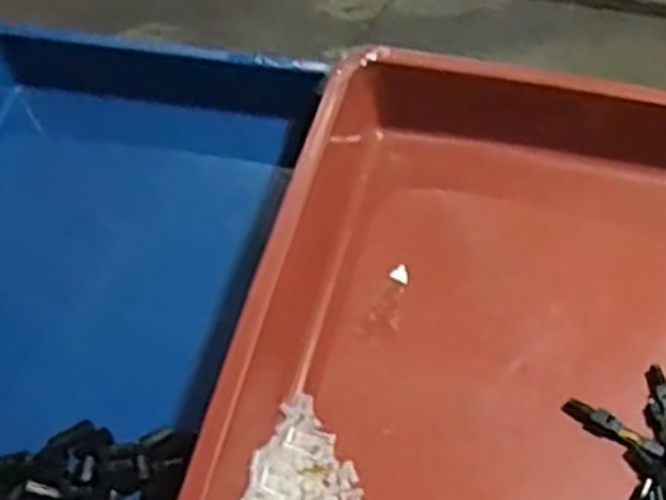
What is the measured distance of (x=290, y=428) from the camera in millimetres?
450

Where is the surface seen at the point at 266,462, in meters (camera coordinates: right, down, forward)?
(-0.032, 0.105, 0.433)

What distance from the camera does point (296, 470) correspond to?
1.425 feet

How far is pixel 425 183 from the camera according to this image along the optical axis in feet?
1.789

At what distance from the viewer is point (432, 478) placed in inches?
17.31

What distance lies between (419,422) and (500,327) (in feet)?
0.243

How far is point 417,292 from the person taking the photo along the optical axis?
50.2 cm

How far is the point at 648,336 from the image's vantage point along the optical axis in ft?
1.521

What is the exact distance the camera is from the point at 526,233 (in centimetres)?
51.9

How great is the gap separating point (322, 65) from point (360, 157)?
0.058 meters

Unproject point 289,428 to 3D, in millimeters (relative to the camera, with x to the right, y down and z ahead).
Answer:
(-22, 91, 450)

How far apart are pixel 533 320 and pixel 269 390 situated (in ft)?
0.500

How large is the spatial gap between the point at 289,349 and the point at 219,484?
0.277ft

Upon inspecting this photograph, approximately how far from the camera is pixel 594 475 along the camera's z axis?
42.2 cm

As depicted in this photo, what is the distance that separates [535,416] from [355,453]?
3.85 inches

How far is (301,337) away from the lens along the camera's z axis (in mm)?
471

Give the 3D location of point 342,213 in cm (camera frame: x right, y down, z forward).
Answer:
(0.7, -2.0, 53.1)

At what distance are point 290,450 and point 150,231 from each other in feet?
0.606
